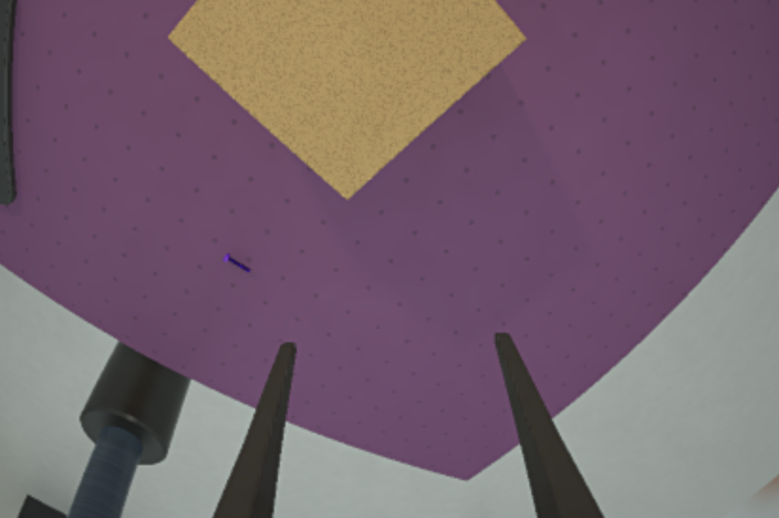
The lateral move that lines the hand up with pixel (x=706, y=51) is 20 centimeters to the right.
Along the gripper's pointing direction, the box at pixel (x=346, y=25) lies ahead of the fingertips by 5 centimeters.
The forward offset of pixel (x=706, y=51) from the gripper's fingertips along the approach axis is 14 centimeters.
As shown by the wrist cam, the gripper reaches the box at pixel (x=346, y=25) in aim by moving up.
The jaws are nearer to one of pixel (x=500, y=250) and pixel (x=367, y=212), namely pixel (x=367, y=212).
